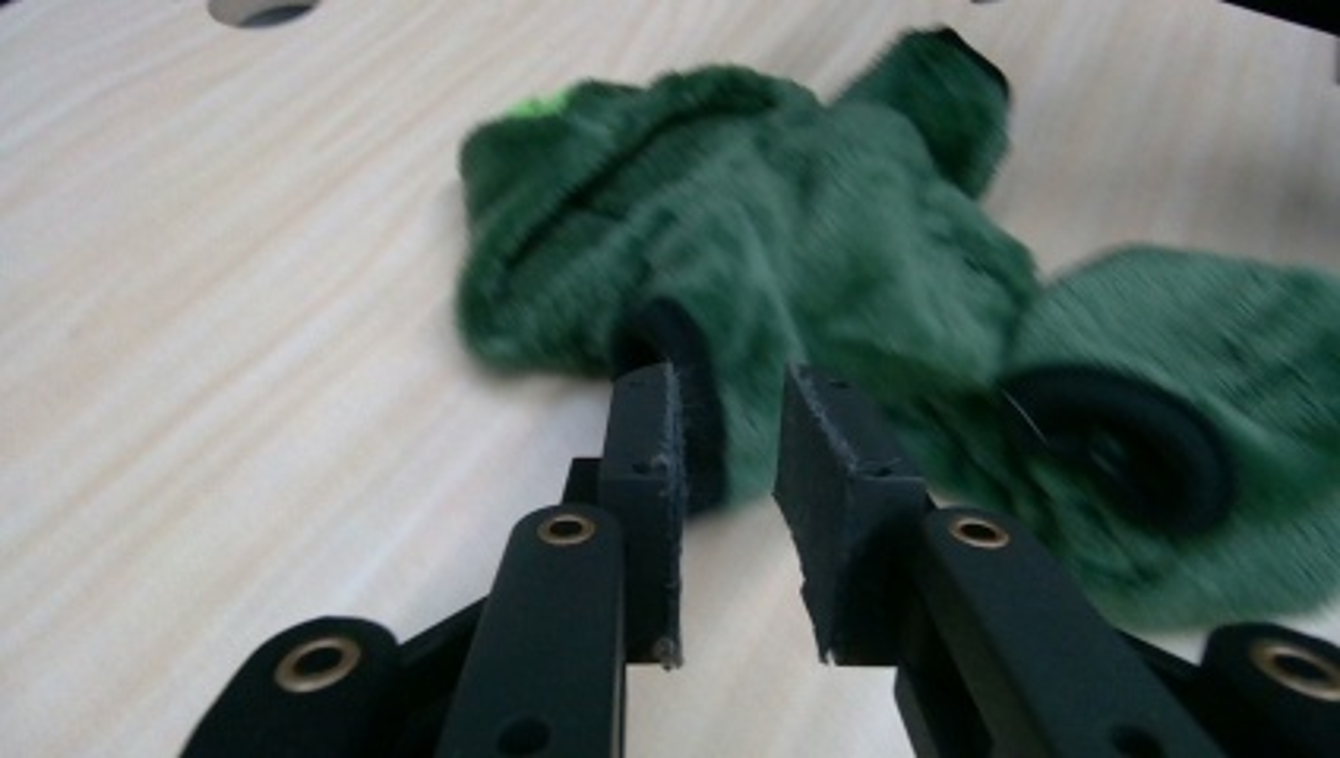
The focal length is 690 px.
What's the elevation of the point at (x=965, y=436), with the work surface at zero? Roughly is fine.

1 inch

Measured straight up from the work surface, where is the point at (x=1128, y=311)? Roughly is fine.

2 inches

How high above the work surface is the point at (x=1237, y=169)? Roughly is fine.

0 inches

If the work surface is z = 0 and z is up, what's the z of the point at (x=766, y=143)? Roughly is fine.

2 inches

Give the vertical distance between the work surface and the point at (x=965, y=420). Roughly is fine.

1 inch

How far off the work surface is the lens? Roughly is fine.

7 inches

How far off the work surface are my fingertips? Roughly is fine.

3 inches

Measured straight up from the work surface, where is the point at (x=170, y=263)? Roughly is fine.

0 inches

